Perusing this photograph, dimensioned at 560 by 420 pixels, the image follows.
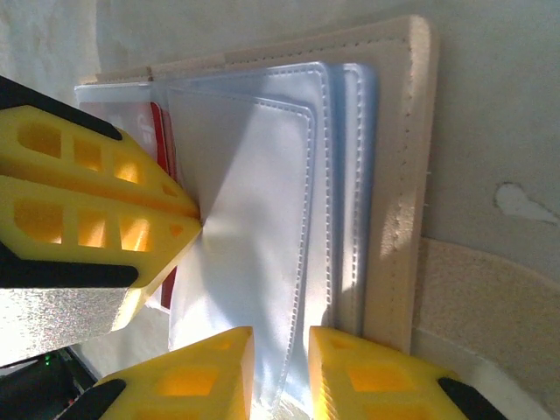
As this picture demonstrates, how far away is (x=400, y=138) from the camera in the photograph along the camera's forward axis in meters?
0.069

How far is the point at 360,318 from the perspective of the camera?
0.084 m

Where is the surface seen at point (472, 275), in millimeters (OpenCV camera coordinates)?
(38, 12, 68)

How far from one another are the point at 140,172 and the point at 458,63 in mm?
92

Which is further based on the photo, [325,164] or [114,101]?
[114,101]

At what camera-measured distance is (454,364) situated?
74 mm

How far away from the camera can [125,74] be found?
141 millimetres

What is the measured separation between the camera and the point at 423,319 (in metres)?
0.077

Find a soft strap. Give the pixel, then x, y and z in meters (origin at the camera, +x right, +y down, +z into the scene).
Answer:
[490,297], at (0.041, 0.016, 0.066)

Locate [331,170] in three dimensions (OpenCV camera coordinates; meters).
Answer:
(0.012, -0.010, 0.079)

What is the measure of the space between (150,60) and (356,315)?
11.4 cm

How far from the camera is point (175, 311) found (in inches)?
5.65

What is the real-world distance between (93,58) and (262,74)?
0.116 meters

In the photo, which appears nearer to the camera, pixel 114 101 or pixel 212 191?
pixel 212 191

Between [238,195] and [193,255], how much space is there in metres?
0.037

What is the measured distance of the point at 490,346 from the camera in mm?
68

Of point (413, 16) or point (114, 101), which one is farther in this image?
point (114, 101)

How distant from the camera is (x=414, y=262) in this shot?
2.89 inches
